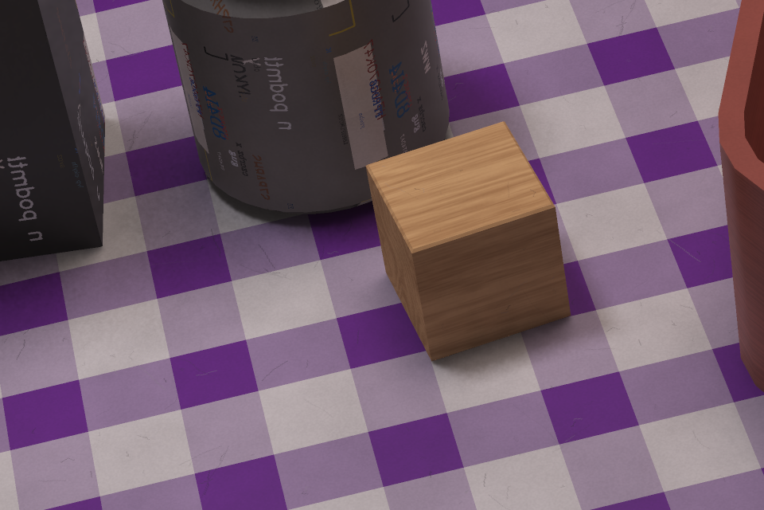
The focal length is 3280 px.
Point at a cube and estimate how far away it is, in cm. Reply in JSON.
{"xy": [469, 240], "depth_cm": 95.4}
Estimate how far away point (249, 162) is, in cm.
102.4
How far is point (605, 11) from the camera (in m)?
1.096
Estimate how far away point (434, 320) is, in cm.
96.9
